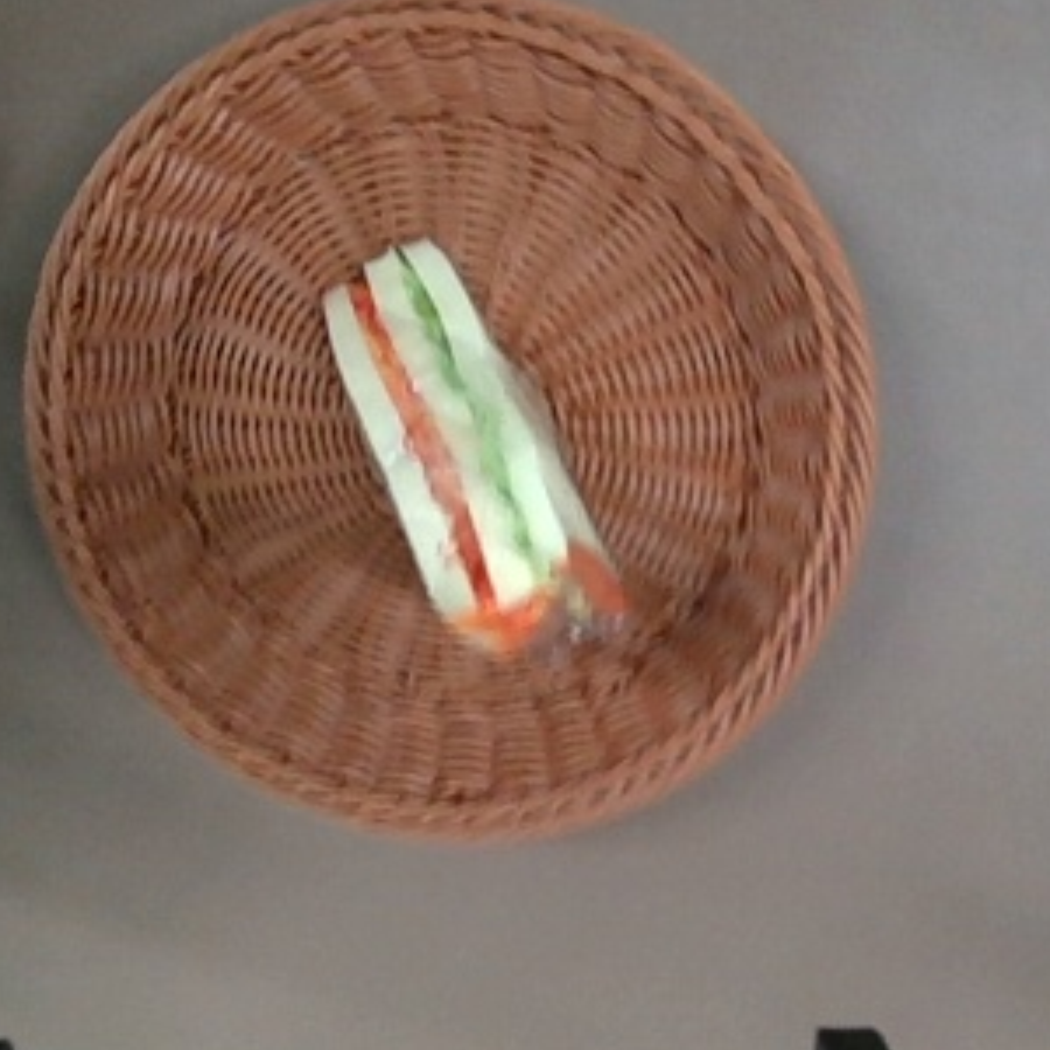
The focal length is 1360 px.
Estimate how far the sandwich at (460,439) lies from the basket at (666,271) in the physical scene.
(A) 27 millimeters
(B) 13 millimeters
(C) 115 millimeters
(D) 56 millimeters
(C) 115 millimeters
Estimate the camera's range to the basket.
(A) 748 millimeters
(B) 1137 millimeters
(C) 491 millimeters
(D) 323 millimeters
(C) 491 millimeters
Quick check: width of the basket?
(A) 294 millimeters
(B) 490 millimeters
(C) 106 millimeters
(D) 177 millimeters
(A) 294 millimeters
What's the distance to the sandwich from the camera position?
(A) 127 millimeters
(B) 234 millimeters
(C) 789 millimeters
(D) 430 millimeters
(D) 430 millimeters
